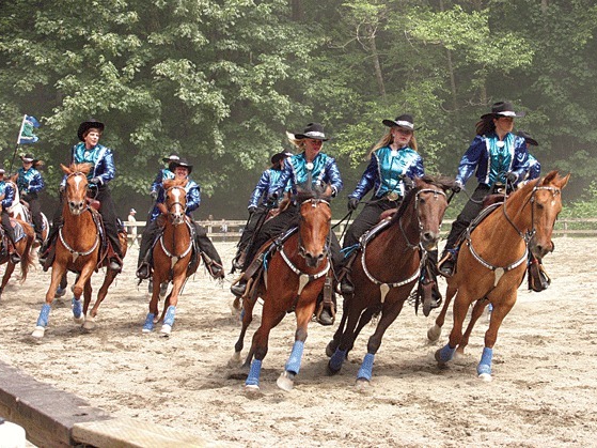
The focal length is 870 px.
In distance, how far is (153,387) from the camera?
8.75 meters

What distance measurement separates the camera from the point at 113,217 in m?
12.9

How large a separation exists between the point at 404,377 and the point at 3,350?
514 centimetres

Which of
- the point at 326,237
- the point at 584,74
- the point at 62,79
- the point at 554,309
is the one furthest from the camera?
the point at 584,74

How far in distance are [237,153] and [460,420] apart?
3000 cm

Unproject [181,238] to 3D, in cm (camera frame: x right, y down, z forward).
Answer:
(-173, 22, 1278)

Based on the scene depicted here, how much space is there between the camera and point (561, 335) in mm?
12071

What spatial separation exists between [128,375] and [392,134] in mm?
3965

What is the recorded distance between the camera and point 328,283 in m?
8.58

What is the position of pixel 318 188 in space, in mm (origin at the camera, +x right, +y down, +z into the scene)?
(196, -341, 8373)

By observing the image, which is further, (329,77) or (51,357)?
(329,77)

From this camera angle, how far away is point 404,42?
43029mm

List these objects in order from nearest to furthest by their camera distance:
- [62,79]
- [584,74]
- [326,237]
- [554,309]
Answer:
1. [326,237]
2. [554,309]
3. [62,79]
4. [584,74]

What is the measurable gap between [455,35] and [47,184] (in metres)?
19.6

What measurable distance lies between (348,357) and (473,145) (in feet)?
9.77

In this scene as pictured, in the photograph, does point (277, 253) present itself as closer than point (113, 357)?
Yes

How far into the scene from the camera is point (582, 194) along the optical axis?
44.4m

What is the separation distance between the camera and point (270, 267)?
871 centimetres

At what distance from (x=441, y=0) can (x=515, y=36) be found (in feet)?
14.7

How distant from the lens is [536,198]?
29.0 ft

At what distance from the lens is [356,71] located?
43.9 m

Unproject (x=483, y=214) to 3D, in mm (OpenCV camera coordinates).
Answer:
(2101, -109, 9825)

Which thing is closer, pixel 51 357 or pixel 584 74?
pixel 51 357
